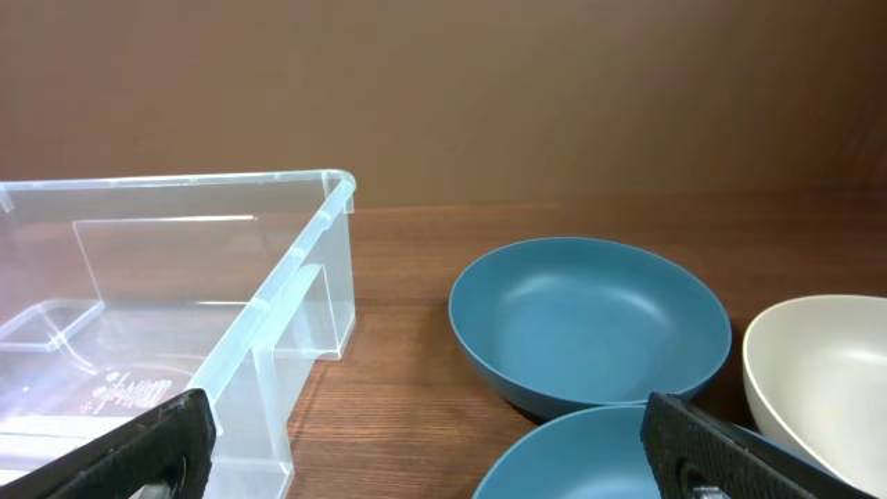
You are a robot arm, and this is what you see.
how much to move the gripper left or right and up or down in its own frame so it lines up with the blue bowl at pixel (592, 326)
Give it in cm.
12.9 cm to the right, 15.0 cm down
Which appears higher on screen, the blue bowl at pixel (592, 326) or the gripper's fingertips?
the blue bowl at pixel (592, 326)
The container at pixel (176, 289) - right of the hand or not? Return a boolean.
false
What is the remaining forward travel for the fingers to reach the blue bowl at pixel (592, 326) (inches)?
9.9 in
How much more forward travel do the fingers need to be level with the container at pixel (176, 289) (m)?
0.314 m
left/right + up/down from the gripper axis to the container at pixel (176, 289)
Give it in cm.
26.4 cm to the left, 15.1 cm down
